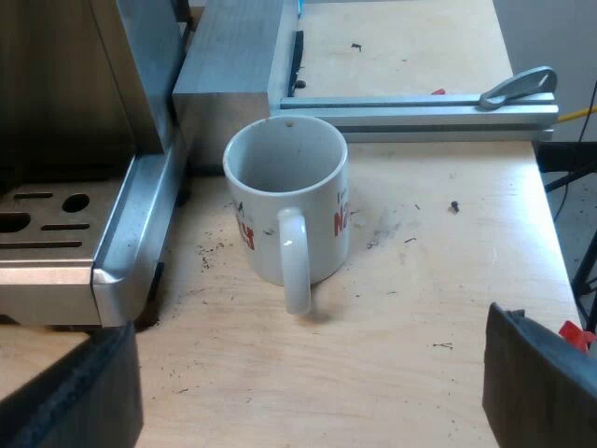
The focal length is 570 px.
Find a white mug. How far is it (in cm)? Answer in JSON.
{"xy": [287, 200], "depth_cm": 35.4}
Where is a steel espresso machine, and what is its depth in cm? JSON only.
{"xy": [121, 245], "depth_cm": 38.6}
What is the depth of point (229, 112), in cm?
46.4
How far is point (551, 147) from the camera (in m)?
1.515
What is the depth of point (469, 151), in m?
0.504
